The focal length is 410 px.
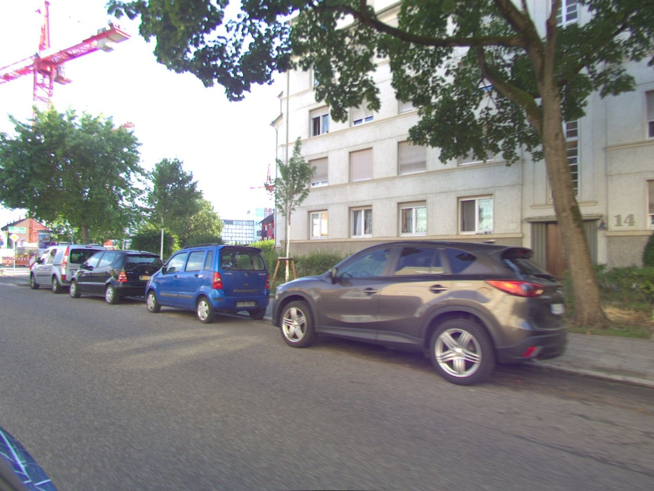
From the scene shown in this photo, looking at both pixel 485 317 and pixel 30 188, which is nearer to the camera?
pixel 485 317

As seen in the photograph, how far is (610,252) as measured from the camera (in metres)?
14.4

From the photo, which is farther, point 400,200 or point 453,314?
point 400,200

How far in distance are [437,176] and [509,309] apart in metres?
15.6

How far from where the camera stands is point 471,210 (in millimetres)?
18324

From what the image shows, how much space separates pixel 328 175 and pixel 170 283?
15318 mm

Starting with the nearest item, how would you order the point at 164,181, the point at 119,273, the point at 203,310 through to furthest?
the point at 203,310
the point at 119,273
the point at 164,181

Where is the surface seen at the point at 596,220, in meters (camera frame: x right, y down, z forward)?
(9.92, -0.89, 14.82)

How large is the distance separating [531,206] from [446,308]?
13741mm

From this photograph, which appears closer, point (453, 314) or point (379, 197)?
point (453, 314)

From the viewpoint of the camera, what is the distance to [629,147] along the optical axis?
14.2m

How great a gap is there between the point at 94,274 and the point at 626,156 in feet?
59.8

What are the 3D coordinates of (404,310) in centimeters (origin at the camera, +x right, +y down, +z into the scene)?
(97, 79, 507)

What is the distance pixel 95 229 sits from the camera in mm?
29206

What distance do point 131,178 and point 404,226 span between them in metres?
18.5

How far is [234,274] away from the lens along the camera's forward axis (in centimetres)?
1037

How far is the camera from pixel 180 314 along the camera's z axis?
9.22m

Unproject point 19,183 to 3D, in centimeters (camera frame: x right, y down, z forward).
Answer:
(-1766, -347, 2366)

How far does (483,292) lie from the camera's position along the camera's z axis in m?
4.50

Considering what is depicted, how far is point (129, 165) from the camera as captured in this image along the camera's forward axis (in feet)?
96.9

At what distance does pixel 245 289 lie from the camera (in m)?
8.93

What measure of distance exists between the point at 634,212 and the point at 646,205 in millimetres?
396

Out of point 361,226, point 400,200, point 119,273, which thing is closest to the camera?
point 119,273
